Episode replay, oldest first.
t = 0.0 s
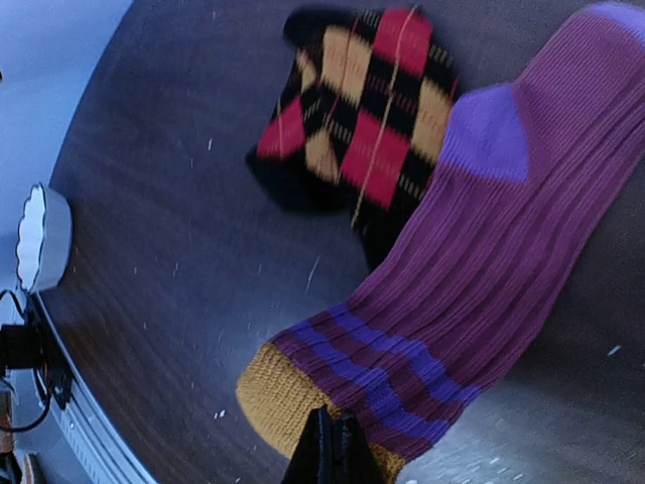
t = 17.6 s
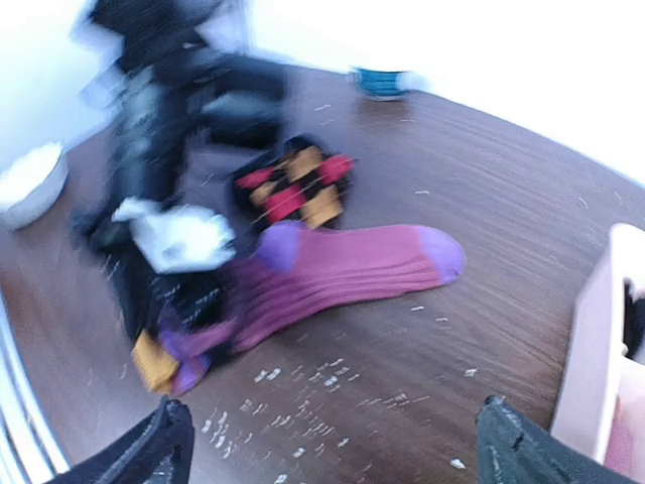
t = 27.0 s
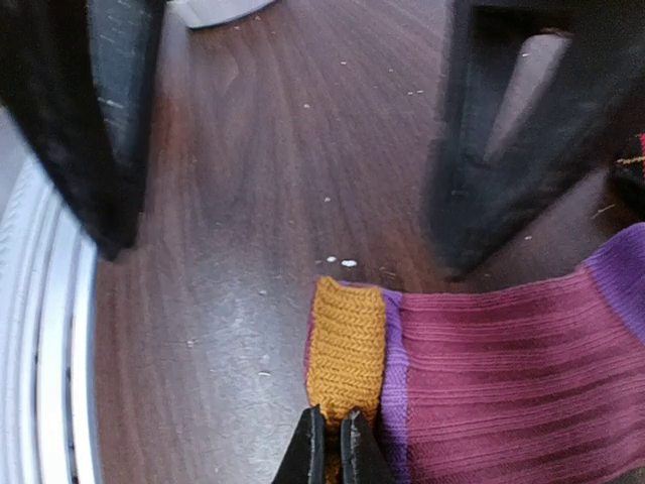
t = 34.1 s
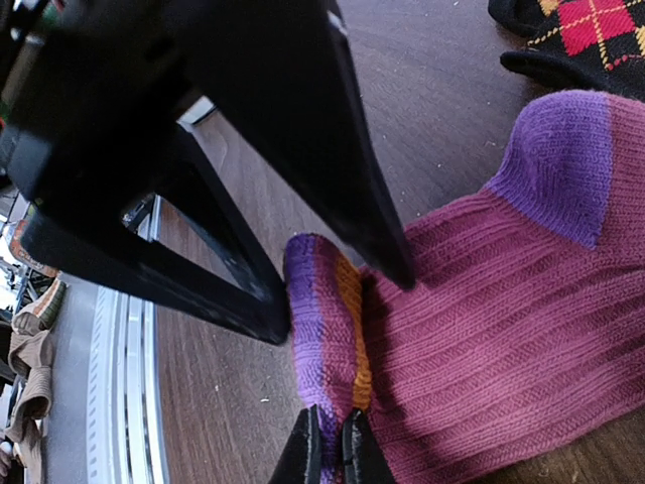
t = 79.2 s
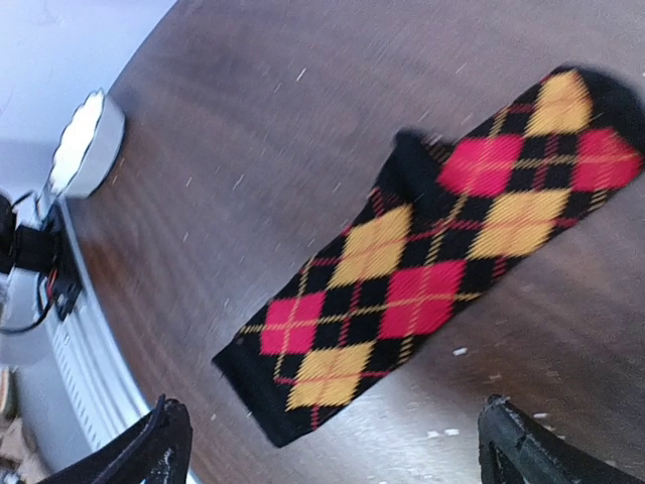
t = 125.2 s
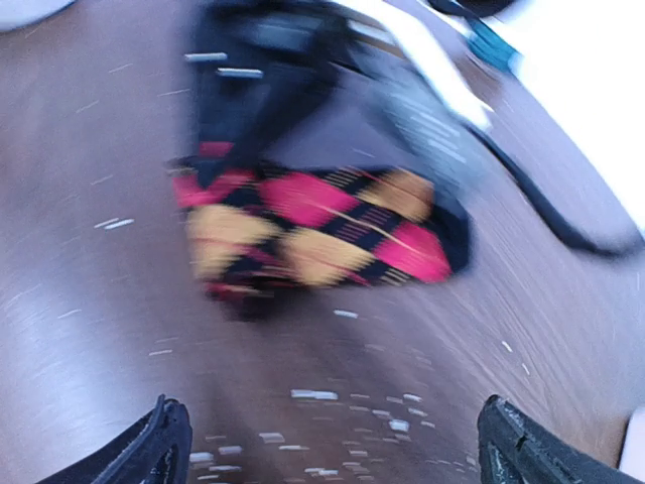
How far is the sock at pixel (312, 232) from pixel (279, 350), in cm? 6 cm.
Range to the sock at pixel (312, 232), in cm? 18 cm.
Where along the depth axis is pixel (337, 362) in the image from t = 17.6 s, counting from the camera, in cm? 23 cm.
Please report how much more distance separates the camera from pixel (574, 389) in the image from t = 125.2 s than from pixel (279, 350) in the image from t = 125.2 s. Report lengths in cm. 4 cm.
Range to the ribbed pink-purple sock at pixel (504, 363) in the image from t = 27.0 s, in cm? 10 cm.
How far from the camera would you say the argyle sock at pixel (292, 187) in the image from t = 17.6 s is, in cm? 35 cm.
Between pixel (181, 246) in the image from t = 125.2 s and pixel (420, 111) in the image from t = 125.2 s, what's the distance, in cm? 12 cm.
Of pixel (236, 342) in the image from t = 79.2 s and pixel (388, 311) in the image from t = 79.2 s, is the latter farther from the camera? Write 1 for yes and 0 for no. 0
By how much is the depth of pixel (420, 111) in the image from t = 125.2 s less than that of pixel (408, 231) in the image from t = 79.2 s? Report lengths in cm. 6 cm.
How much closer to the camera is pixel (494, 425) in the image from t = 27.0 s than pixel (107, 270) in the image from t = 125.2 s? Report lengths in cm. 5 cm.
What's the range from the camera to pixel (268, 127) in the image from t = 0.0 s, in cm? 21 cm.
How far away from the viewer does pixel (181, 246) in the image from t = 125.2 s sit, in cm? 16 cm.
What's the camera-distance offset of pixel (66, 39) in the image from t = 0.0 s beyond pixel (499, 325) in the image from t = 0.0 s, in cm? 23 cm.
